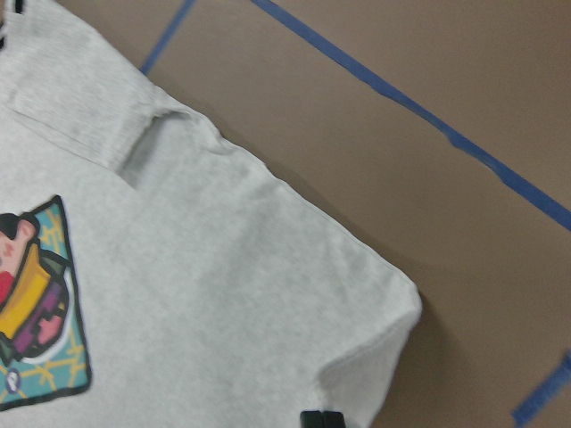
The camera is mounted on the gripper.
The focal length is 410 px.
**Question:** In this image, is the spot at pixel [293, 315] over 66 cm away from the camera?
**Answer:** no

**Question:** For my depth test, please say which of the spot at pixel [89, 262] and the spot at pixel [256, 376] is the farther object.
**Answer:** the spot at pixel [89, 262]

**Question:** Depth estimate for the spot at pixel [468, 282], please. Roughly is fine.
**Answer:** approximately 28 cm

